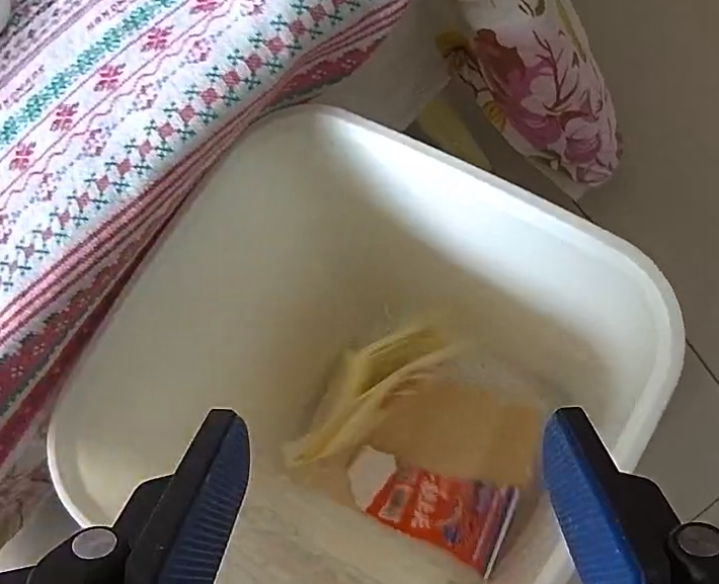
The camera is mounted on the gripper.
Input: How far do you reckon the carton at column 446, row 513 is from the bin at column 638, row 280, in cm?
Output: 24.7cm
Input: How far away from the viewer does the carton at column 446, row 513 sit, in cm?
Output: 40.7cm
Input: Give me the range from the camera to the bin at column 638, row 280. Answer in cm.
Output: 22.3cm
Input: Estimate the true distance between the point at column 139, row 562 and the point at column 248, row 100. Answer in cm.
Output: 20.5cm
